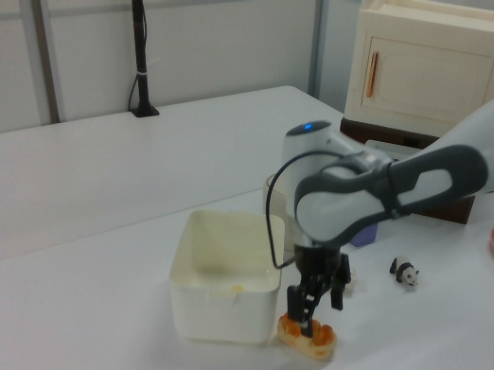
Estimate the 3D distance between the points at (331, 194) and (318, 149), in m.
0.121
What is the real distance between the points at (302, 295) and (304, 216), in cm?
20.3
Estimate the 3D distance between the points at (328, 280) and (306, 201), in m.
0.259
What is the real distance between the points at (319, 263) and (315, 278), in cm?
3.6
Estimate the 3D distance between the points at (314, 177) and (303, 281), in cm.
24.1
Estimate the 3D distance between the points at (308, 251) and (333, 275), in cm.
8.3
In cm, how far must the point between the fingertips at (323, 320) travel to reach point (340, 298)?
4.9
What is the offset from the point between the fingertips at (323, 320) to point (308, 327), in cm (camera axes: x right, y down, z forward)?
-2.5, 0.5, -4.6
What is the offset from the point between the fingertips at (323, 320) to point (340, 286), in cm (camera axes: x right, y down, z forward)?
2.8, -6.0, -1.4
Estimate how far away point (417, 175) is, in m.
0.652
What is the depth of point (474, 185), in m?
0.633
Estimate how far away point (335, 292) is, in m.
1.006
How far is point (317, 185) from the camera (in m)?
0.721
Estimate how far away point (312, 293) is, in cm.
92.8
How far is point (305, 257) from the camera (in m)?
0.897
